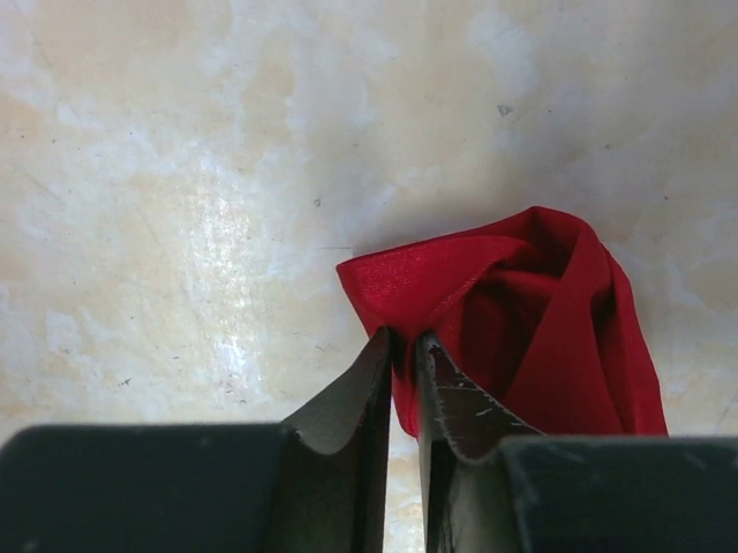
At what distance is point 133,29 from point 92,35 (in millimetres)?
13

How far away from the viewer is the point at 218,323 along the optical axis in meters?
0.179

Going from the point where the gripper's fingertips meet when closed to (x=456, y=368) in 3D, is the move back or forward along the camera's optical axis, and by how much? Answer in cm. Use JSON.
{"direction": "back", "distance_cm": 4.0}

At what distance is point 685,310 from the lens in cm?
15.4

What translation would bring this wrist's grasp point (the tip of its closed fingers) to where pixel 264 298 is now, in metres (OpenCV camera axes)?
(-0.046, -0.012, 0.025)

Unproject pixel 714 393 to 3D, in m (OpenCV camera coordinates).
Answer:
(0.119, 0.040, 0.161)

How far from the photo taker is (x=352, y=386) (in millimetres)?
99

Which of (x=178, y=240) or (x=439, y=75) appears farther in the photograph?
(x=178, y=240)

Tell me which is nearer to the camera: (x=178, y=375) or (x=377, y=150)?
(x=377, y=150)

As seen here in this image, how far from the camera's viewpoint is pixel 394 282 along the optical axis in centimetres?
15.0

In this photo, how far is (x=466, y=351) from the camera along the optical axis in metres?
0.151

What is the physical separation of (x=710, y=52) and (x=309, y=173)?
0.399 feet

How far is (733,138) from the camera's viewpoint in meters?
0.138

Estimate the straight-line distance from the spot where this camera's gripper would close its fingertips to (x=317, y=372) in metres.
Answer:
0.045

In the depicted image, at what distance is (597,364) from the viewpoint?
0.426ft

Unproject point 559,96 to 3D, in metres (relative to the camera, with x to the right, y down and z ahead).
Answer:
(0.056, -0.053, 0.141)

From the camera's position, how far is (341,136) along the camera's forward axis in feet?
0.504

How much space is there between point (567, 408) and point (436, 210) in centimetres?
7.0

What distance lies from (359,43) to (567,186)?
75 mm

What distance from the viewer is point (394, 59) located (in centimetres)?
14.5

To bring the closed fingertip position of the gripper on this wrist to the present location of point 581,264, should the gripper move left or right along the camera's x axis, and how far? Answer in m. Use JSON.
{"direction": "right", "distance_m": 0.048}

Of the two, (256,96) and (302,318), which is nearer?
(256,96)

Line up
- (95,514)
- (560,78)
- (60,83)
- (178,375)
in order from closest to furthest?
(95,514)
(560,78)
(60,83)
(178,375)

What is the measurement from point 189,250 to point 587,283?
127 millimetres

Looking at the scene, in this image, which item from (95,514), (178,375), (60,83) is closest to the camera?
(95,514)

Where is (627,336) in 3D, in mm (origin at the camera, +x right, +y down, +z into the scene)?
(77, 18, 142)
